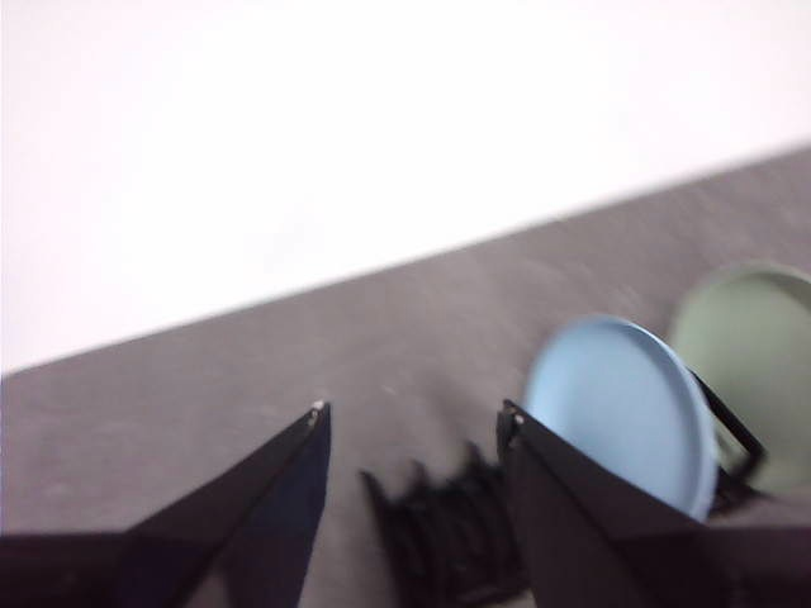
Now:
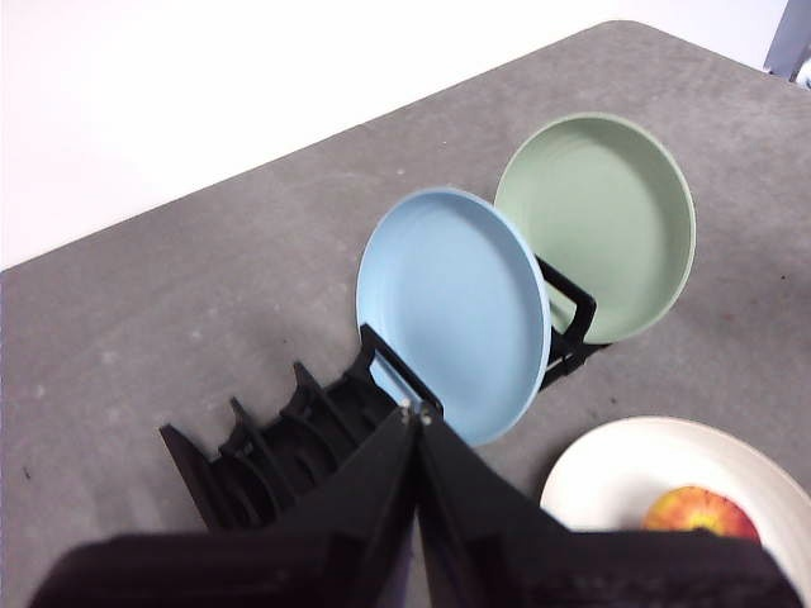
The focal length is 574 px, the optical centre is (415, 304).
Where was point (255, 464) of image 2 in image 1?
[428, 523]
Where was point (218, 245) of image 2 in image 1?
[416, 313]
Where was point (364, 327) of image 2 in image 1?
[534, 424]
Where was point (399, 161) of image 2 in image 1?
[587, 260]
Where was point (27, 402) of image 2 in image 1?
[256, 418]
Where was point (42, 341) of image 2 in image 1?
[273, 370]
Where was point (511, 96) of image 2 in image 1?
[710, 209]
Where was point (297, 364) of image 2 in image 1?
[469, 442]
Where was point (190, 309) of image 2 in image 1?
[386, 367]
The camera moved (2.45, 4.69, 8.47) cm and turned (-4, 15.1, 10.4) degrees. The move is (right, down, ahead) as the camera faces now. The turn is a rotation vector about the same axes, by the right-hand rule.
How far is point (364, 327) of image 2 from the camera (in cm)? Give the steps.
Match in image 1: (534, 424)
Lens distortion: small
With the camera's turn undone = (534, 424) rotated by (4, -15.1, -10.4) degrees = (397, 371)
Parallax in y = 371 - 327 = 44 px
Pixels from centre = 371 - 304 = 67 px
Depth = (focal length * move down - pixels from centre * move ahead) / parallax = (574 * 4.69 - 67 * 8.47) / 44 = (2692.06 - 567.49) / 44 = 2124.57 / 44 = 48.3 cm
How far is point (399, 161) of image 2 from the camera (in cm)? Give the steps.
Match in image 1: (587, 260)
Lens distortion: small
With the camera's turn undone = (587, 260) rotated by (4, -15.1, -10.4) degrees = (419, 206)
Parallax in y = 206 - 161 = 45 px
Pixels from centre = 206 - 304 = -98 px
Depth = (focal length * move down - pixels from centre * move ahead) / parallax = (574 * 4.69 - (-98) * 8.47) / 45 = (2692.06 - (-830.06)) / 45 = 3522.12 / 45 = 78.3 cm
